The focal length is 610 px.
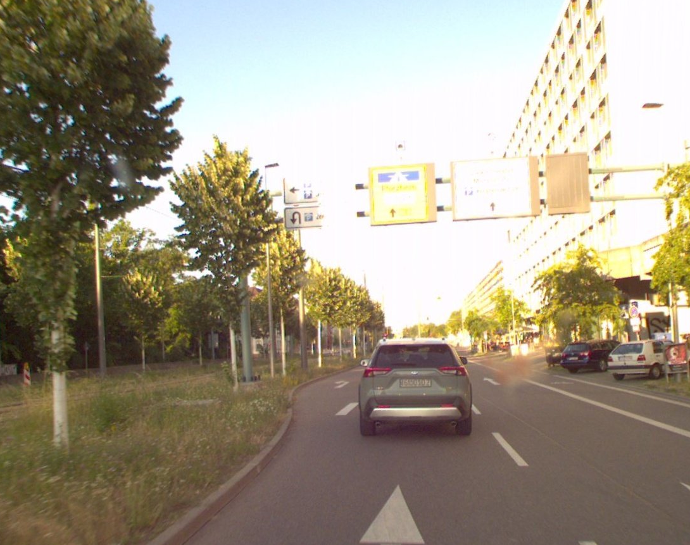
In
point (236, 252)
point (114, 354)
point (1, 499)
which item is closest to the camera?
point (1, 499)

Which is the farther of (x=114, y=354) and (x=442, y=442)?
(x=114, y=354)

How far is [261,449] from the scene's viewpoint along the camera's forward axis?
27.8 ft

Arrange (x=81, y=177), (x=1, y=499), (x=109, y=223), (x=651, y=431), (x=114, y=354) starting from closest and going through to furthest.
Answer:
(x=1, y=499) → (x=81, y=177) → (x=109, y=223) → (x=651, y=431) → (x=114, y=354)

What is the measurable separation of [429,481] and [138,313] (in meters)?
34.6

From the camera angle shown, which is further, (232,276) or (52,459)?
(232,276)

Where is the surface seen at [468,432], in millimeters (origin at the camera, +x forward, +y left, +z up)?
(9209, -1913, -2440)

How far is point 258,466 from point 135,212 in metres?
3.79

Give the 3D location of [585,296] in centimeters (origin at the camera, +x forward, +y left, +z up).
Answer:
(3104, -1228, -127)

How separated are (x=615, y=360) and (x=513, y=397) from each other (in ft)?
23.5

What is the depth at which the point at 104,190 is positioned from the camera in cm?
818

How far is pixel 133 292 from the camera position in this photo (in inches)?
1525

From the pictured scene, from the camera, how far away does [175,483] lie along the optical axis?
615 cm

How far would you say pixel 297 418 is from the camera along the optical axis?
1320 centimetres

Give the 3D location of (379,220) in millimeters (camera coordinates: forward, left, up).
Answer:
(20440, -1145, 1619)

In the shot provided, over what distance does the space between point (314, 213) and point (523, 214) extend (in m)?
6.82

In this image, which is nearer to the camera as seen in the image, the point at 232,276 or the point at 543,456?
the point at 543,456

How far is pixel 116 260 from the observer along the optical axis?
58.7m

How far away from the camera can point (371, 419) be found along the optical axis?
8.79 m

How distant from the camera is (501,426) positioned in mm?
11017

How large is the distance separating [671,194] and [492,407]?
34.4 ft

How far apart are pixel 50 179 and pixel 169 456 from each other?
415 centimetres

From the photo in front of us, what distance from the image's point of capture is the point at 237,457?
25.3 feet
